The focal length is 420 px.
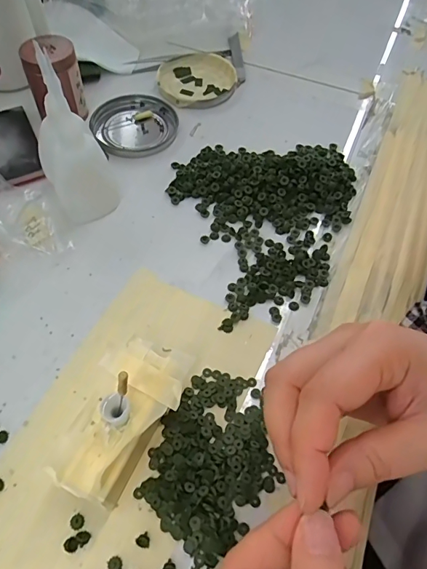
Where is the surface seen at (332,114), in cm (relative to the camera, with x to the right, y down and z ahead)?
(12.2, -17.4, 43.7)

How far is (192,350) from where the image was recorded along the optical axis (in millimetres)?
280

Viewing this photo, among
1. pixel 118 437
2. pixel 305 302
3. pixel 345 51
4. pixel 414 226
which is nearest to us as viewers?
pixel 118 437

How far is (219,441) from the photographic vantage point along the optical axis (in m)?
0.248

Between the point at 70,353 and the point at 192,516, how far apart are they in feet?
0.404

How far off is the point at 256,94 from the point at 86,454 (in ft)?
1.272

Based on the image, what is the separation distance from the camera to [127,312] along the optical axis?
0.291 m

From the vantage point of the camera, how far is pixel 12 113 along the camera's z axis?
0.390 metres

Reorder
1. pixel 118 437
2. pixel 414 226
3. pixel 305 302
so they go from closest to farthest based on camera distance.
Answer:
pixel 118 437
pixel 305 302
pixel 414 226

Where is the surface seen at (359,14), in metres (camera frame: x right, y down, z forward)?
(0.351, -0.648, 1.022)

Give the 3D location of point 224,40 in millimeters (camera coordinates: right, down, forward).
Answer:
(12, -274, 473)

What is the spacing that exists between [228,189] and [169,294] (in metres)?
0.104

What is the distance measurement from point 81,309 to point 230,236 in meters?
0.124

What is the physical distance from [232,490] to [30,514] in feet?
0.359

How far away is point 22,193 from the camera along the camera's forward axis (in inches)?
13.28

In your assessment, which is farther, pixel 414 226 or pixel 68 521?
pixel 414 226

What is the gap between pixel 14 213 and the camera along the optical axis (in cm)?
32.6

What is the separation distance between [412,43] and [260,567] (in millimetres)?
556

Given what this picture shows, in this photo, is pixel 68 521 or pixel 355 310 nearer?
pixel 68 521

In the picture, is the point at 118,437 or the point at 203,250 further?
the point at 203,250

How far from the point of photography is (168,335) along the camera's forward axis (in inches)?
11.18

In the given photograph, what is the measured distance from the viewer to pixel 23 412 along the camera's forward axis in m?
0.254

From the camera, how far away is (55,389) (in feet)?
0.860
